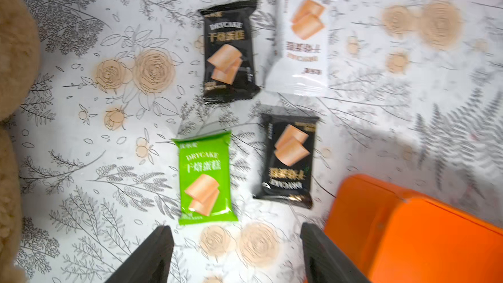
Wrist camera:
**Question:** With 16 centimetres more along my pointing direction, would I still be short of the green cookie packet at 204,153?
**Answer:** No

**Question:** With 20 centimetres more along my pointing direction, would I still be short of the white packet at 297,76?
**Answer:** No

**Question:** With 25 centimetres more along my pointing direction, would I still be short of the black packet at 227,19?
**Answer:** No

**Question:** Does reaching the white packet at 297,76 mean moving the hand left or right?
**Answer:** right

**Question:** Is the gripper lined up with the black packet at 227,19 to within 5 centimetres?
**Answer:** No

**Question:** Looking at the image, does the green cookie packet at 204,153 sit to the right of the end effector?
**Answer:** No

**Question:** Compute the up-down displacement of the white packet at 297,76 from the gripper's pointing axis in the gripper's own frame. Report lengths in cm. A rough figure will do. Number only. Count down as positive.
**Answer:** -5

